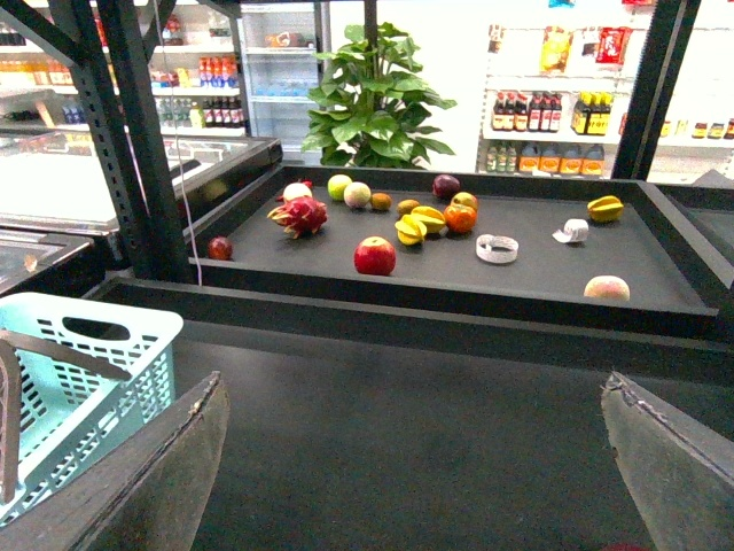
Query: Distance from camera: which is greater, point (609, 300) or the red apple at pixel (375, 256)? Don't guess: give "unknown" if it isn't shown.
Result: The red apple at pixel (375, 256).
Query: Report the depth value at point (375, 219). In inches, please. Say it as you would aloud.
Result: Fifty-one inches.
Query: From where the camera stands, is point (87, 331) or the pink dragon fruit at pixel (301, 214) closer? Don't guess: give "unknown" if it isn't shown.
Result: Point (87, 331).
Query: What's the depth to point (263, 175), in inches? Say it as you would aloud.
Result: Fifty-eight inches.
